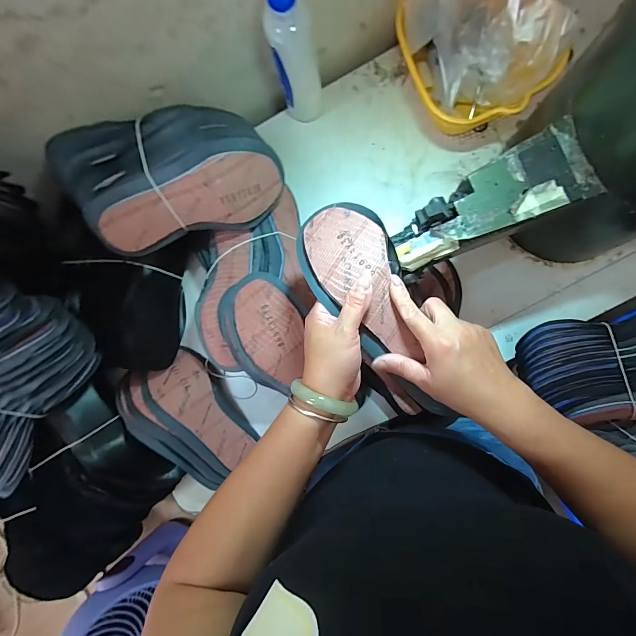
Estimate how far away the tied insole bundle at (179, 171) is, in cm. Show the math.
Edge pixels: (74, 204), (273, 150)
Physical size ≈ 26.4 cm
Size in the image = √((273 - 74)² + (204 - 150)²) = 206 px
Focal length ≈ 330 px
Depth = focal length · physical size / size in the image = 330 · 26.4 / 206 = 42.3 cm
